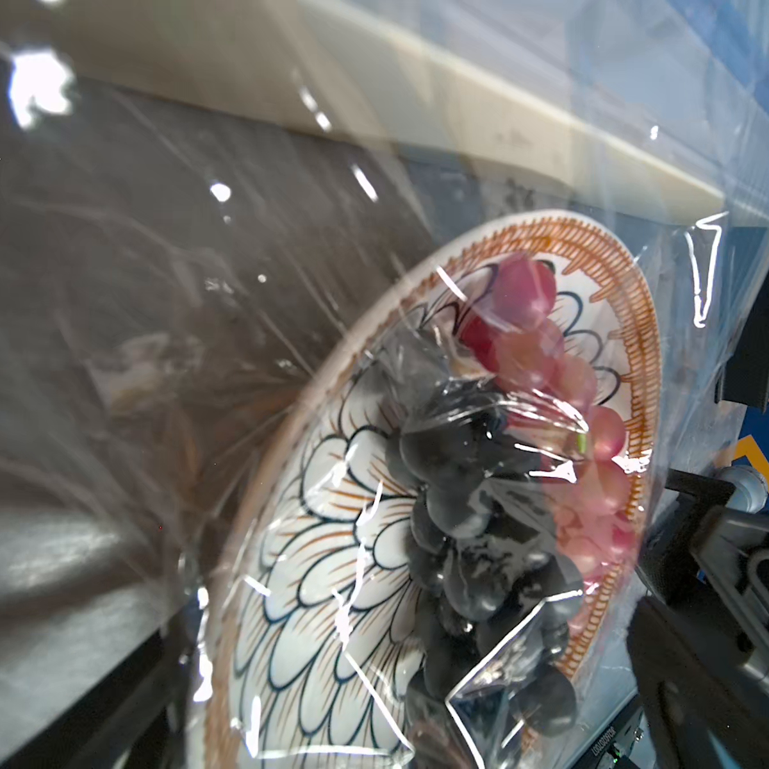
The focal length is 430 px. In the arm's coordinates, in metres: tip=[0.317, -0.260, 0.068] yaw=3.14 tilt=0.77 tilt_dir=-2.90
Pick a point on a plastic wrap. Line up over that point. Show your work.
Plastic wrap: pixel (292, 279)
Going straight down, the gripper lands at: (338, 540)
Offset right in the picture ≈ -0.001 m
Offset up in the picture ≈ 0.067 m
Picture right, in the arm's axes = (cos(yaw), sin(yaw)) = (cos(3.14), sin(3.14)) = (-1.000, 0.002)
Picture up, in the arm's axes = (-sin(yaw), cos(yaw)) = (-0.002, -1.000)
Move = offset right * picture right + offset up * picture up = -0.001 * (-1.000, 0.002) + 0.067 * (-0.002, -1.000) = (0.001, -0.067) m
Goal = tip + move = (0.317, -0.260) + (0.001, -0.067) = (0.318, -0.327) m
Length of the move = sqrt(0.001^2 + (-0.067)^2) = 0.067 m
Lined up to begin with (within 0.02 m)? 0.067 >= 0.02, so no
